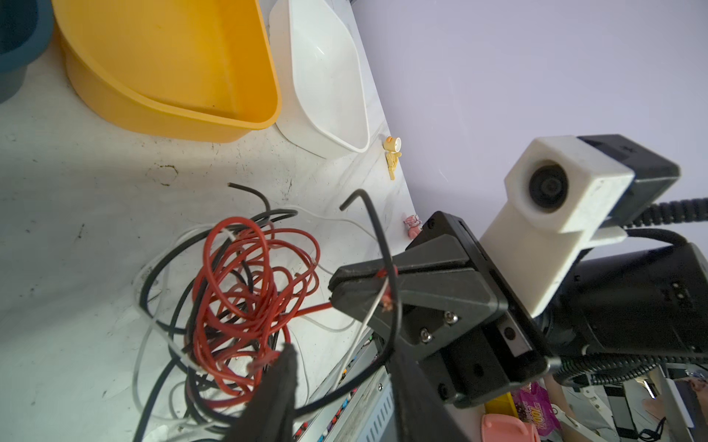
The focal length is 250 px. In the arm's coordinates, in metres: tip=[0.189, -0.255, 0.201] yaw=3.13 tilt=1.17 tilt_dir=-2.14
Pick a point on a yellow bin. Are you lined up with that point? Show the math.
Yellow bin: pixel (170, 69)
Where the gripper would land if lowered vertically: (166, 352)
Error right in the image ≈ -0.060 m
Error up in the image ≈ 0.237 m
Image right, in the arm's axes = (cos(yaw), sin(yaw)) = (cos(3.13), sin(3.13)) = (-1.000, 0.012)
Image up, in the arm's axes = (-sin(yaw), cos(yaw)) = (-0.012, -1.000)
Move = error right × image right + error up × image up = -0.060 × (-1.000, 0.012) + 0.237 × (-0.012, -1.000) = (0.057, -0.238) m
New position = tip + move = (0.189, -0.255) + (0.057, -0.238) = (0.246, -0.493) m
Length of the move = √(0.057² + (-0.238)²) = 0.245 m
Lined up (within 0.02 m)? 0.245 ≥ 0.02, so no
